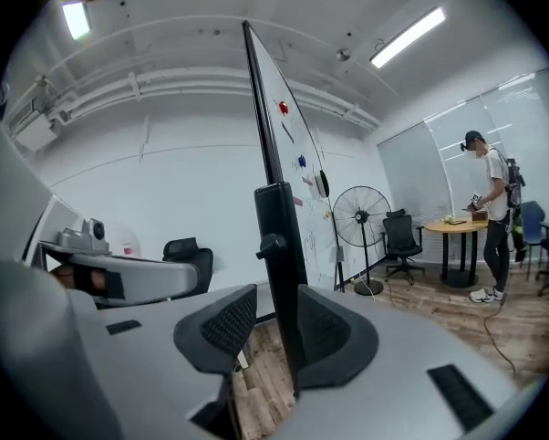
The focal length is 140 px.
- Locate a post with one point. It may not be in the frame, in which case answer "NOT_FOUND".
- (280, 251)
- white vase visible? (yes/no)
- no
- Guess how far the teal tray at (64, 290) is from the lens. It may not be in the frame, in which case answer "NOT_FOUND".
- NOT_FOUND
